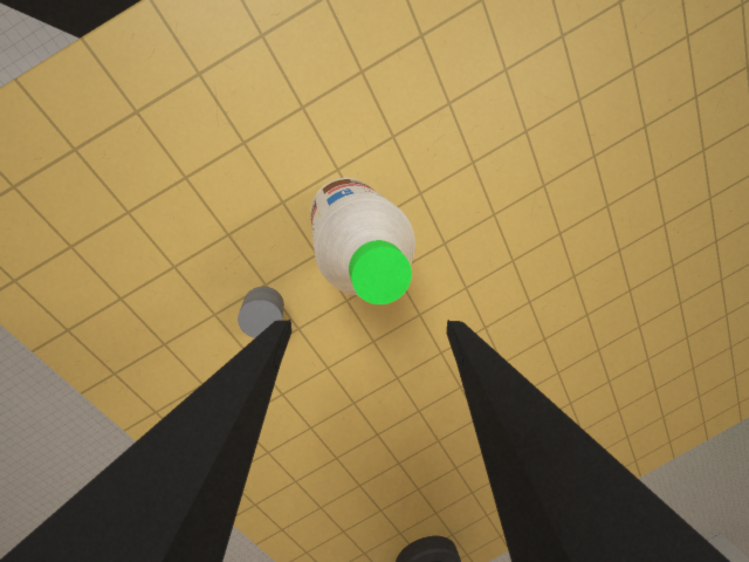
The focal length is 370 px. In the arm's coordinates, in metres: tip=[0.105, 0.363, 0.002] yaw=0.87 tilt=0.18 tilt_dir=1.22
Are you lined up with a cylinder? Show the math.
Cylinder: at (260, 310)
Where the gripper would land: (356, 291)
Offset right in the picture ≈ -0.065 m
Offset up in the picture ≈ -0.068 m
Picture right, in the arm's axes = (cos(yaw), sin(yaw)) = (cos(0.87), sin(0.87)) = (0.645, 0.764)
Picture up, in the arm's axes = (-sin(yaw), cos(yaw)) = (-0.764, 0.645)
Move = offset right × picture right + offset up × picture up = -0.065 × (0.645, 0.764) + (-0.068) × (-0.764, 0.645) = (0.010, -0.094) m
New position = tip + move = (0.105, 0.363) + (0.010, -0.094) = (0.115, 0.269) m
Length of the move = √(0.010² + (-0.094)²) = 0.095 m
Lined up (within 0.02 m)? 0.095 ≥ 0.02, so no
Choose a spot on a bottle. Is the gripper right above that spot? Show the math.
Bottle: at (359, 228)
Where the gripper would land: (356, 291)
Offset right in the picture ≈ 0.006 m
Offset up in the picture ≈ 0.025 m
Picture right, in the arm's axes = (cos(yaw), sin(yaw)) = (cos(0.87), sin(0.87)) = (0.645, 0.764)
Picture up, in the arm's axes = (-sin(yaw), cos(yaw)) = (-0.764, 0.645)
Move = offset right × picture right + offset up × picture up = 0.006 × (0.645, 0.764) + 0.025 × (-0.764, 0.645) = (-0.015, 0.021) m
New position = tip + move = (0.105, 0.363) + (-0.015, 0.021) = (0.090, 0.384) m
Length of the move = √((-0.015)² + 0.021²) = 0.026 m
Lined up (within 0.02 m)? 0.026 ≥ 0.02, so no
